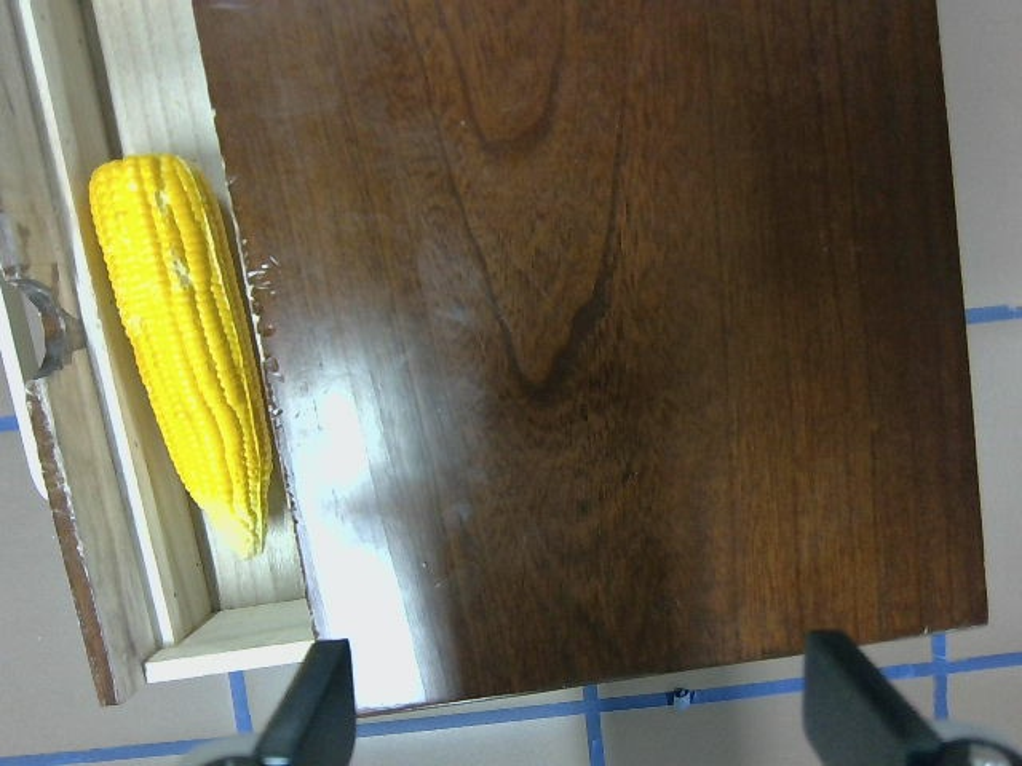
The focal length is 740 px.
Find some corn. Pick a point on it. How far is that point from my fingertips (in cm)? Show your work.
Where the fingertips would meet: pixel (572, 651), depth ≈ 16.0 cm
Corn: pixel (162, 235), depth ≈ 30.8 cm
Forward = object depth - fingertip depth = 30.8 - 16.0 = 14.8 cm
Right of the fingertips ≈ -16.0 cm
Down from the fingertips ≈ -12.0 cm
Total distance = √(forward² + right² + down²) = √(14.8² + (-16.0)² + (-12.0)²) = 24.9 cm
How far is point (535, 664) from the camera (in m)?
0.285
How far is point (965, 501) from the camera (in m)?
0.278
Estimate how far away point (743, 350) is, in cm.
27.2
